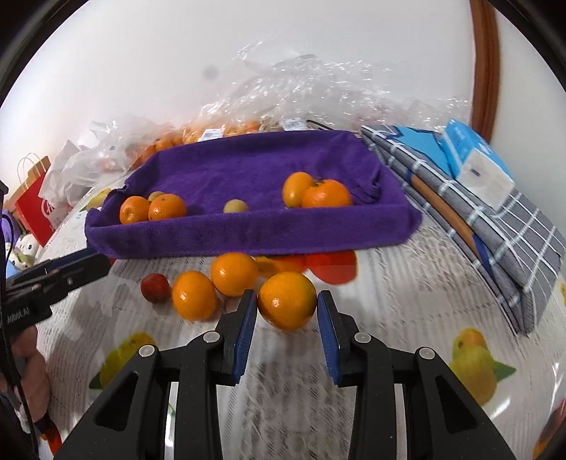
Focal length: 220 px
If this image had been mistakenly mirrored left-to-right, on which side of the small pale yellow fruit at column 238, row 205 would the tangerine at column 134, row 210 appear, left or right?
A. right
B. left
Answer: A
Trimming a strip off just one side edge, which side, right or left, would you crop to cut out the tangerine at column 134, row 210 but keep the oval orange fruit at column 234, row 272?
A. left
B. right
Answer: A
